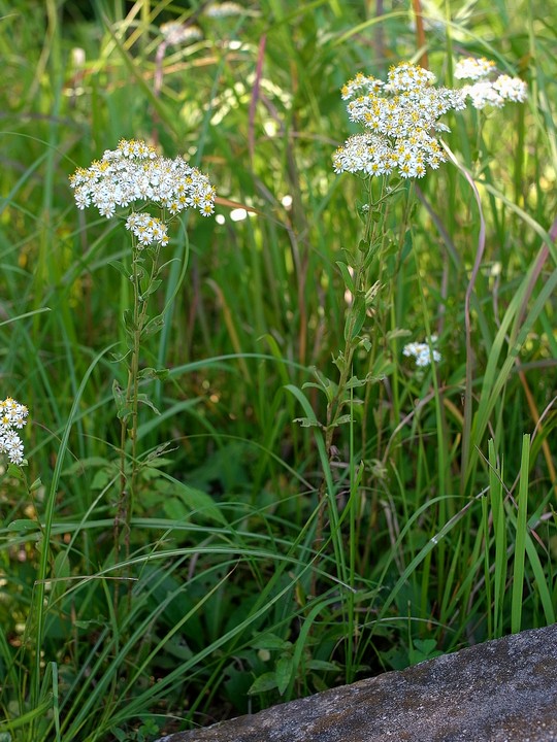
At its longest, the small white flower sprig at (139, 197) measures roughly 0.288 m.
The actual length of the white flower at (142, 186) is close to 0.091 m.
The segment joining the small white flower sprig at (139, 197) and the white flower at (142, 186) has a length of 0.007 m.
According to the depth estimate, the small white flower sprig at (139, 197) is 0.768 m from the camera.
